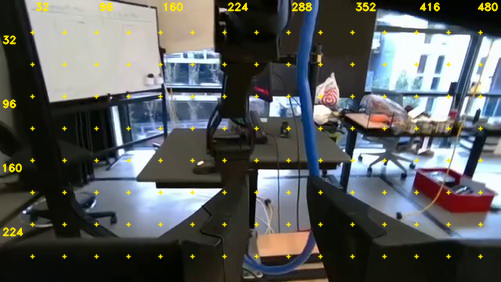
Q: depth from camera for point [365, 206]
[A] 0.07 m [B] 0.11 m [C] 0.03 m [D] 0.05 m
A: A
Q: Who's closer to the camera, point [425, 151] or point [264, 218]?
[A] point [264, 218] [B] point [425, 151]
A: A
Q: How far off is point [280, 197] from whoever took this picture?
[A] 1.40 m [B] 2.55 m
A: B
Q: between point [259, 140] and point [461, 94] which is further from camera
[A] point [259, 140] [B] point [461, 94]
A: B
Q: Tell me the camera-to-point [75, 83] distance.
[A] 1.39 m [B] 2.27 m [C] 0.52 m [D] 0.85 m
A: B
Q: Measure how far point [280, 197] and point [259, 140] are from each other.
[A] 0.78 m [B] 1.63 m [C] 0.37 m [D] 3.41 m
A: B
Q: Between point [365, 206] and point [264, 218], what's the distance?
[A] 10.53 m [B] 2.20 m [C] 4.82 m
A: B
